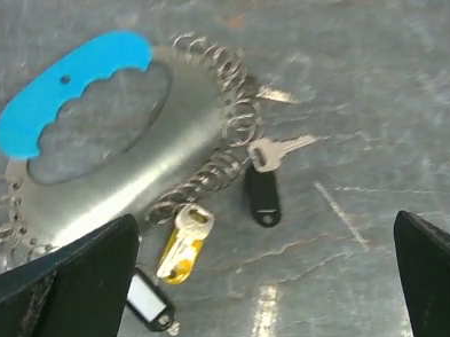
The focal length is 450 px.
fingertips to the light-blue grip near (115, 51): 0.210 metres
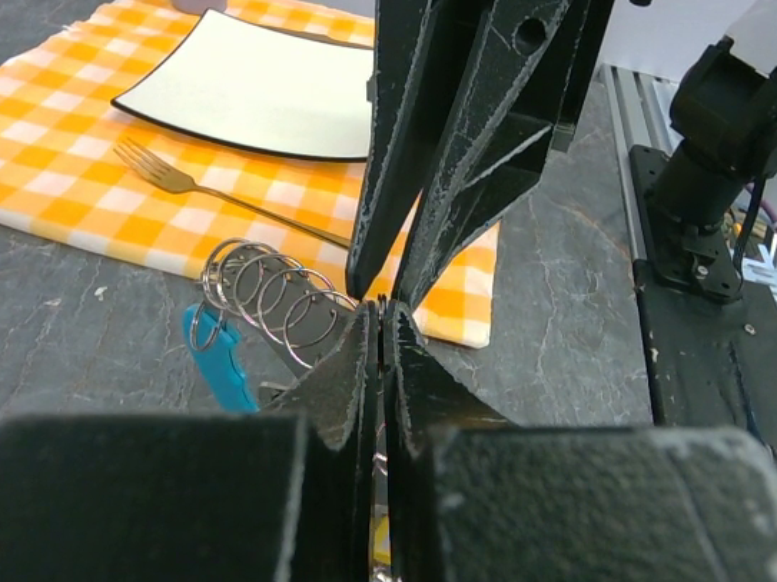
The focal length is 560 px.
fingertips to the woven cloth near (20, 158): 0.378 metres
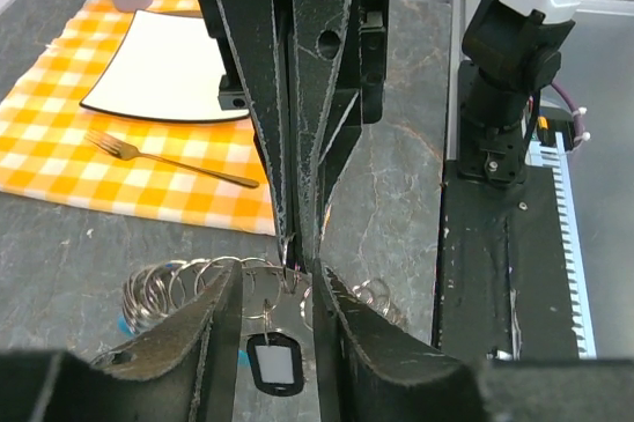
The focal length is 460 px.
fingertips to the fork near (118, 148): 0.431 metres
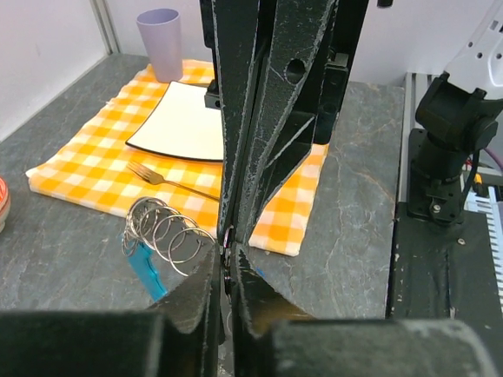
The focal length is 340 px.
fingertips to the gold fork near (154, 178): 0.412 metres
